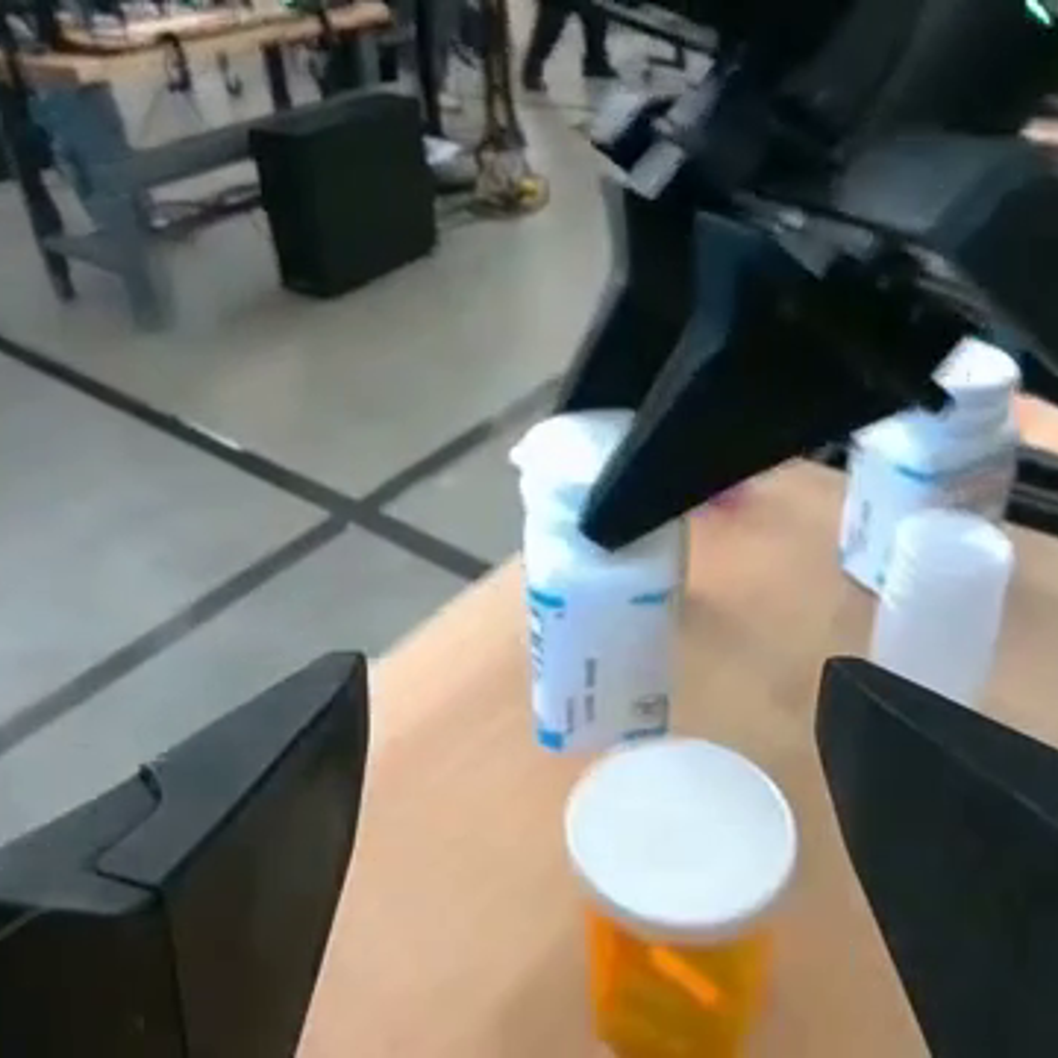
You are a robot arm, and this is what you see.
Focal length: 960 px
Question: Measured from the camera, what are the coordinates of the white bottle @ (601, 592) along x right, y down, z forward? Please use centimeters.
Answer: [1.8, 1.4, 23.4]

